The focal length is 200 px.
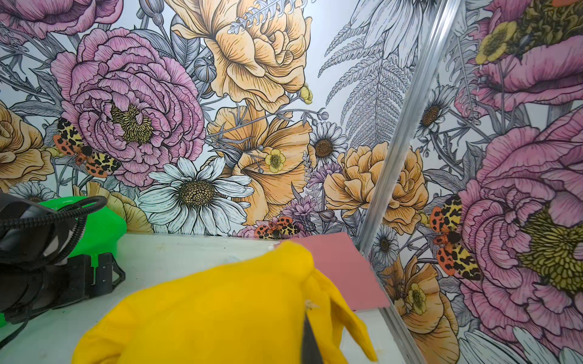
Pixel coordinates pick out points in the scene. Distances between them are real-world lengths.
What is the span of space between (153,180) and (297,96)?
460 mm

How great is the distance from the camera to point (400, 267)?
0.566 m

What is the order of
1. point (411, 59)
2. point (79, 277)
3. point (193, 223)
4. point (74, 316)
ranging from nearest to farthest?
point (79, 277)
point (74, 316)
point (411, 59)
point (193, 223)

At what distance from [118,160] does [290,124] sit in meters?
0.478

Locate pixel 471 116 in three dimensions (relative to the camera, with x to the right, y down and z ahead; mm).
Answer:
(369, -142, 406)

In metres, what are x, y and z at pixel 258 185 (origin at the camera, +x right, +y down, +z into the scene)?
(-0.083, -0.019, 0.622)

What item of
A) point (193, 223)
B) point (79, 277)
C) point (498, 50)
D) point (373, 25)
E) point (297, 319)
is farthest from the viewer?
point (193, 223)

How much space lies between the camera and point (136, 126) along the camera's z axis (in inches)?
20.70

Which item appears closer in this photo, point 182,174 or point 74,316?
point 74,316

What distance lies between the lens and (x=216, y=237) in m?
0.647

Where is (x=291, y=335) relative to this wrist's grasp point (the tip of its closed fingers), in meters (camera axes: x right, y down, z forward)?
(0.003, -0.004, -0.024)

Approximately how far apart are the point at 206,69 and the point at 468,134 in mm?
585

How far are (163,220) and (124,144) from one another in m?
0.231

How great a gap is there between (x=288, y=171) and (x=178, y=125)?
0.318m

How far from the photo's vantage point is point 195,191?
0.613 meters

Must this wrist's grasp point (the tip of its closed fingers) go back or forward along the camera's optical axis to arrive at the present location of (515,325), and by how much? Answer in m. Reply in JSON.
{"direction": "forward", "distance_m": 0.219}

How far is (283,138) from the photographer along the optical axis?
0.569m

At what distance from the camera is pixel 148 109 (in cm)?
51.2

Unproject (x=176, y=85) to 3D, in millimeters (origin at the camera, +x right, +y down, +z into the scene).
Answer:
(-266, -245, 496)

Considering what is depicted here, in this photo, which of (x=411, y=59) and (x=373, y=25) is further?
(x=411, y=59)

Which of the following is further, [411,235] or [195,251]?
[195,251]

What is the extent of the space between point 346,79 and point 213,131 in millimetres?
367

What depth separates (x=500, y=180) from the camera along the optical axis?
0.348 m

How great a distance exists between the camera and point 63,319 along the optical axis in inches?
15.37

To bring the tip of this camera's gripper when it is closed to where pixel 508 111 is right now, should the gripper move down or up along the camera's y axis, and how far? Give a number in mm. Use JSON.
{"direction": "up", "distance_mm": 180}

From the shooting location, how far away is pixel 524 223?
312 millimetres

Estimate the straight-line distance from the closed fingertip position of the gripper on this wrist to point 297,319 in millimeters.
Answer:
19
